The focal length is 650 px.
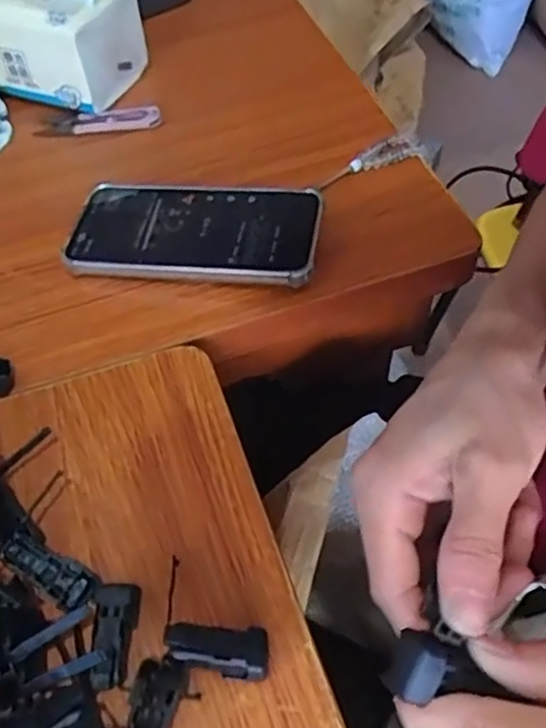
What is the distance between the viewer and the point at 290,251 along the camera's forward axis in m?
0.42

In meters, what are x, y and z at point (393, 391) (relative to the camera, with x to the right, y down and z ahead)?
(0.100, 0.023, 0.542)

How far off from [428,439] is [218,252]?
0.24m

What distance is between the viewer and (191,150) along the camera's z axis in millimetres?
519

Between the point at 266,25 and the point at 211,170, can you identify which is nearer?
the point at 211,170

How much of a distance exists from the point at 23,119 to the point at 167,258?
0.23 m

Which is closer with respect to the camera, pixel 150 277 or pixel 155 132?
pixel 150 277

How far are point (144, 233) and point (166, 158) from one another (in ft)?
0.33

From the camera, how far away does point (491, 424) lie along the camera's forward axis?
8.87 inches

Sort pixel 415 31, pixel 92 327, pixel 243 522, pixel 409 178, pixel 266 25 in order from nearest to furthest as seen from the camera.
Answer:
1. pixel 243 522
2. pixel 92 327
3. pixel 409 178
4. pixel 266 25
5. pixel 415 31

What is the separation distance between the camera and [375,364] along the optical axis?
0.56 metres

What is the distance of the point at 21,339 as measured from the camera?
415 mm

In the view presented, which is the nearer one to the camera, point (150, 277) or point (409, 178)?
point (150, 277)

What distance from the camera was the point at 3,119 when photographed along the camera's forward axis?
1.756 feet

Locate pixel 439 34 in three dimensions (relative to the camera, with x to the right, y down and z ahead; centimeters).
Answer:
(36.6, -72.4, 148.8)

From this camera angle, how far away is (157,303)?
1.405 ft

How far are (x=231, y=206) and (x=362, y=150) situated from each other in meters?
0.12

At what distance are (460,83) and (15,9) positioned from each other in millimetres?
1278

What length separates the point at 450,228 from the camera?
17.67 inches

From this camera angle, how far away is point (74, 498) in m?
0.35

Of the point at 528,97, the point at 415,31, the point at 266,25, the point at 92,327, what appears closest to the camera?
the point at 92,327

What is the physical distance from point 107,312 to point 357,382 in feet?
0.75

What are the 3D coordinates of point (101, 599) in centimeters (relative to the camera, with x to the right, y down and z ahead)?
(-8.1, 11.1, 30.1)
